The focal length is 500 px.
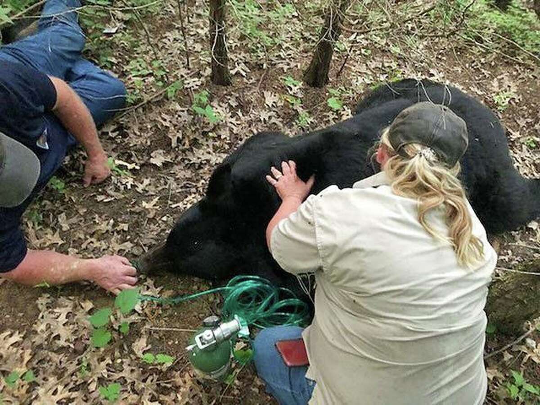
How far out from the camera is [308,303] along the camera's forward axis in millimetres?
3197

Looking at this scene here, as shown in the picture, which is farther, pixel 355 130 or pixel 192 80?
pixel 192 80

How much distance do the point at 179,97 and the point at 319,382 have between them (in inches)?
119

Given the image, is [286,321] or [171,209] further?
[171,209]

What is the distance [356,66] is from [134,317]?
11.2ft

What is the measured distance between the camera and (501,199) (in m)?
3.71

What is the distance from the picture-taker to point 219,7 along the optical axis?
365 cm

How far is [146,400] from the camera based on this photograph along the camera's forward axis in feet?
9.64

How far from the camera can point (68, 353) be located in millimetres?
3096

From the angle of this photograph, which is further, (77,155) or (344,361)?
(77,155)

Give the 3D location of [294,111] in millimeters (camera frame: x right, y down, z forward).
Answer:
(226, -854, 4672)

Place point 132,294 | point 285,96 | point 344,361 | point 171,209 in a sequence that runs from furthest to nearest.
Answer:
point 285,96 → point 171,209 → point 132,294 → point 344,361

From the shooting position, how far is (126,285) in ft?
10.8

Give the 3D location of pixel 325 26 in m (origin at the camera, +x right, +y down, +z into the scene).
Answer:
(0.45, -1.42, 4.04)

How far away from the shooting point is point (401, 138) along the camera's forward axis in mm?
2025

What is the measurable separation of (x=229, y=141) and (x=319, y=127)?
879 mm

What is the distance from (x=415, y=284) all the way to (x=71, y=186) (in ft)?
9.71

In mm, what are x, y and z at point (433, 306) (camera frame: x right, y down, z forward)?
(600, 382, 1826)

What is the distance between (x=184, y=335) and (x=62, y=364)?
75cm

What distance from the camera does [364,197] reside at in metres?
1.90

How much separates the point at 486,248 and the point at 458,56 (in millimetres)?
4308

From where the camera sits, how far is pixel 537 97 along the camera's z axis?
543 cm

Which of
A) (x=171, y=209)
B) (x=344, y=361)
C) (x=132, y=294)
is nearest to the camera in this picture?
(x=344, y=361)
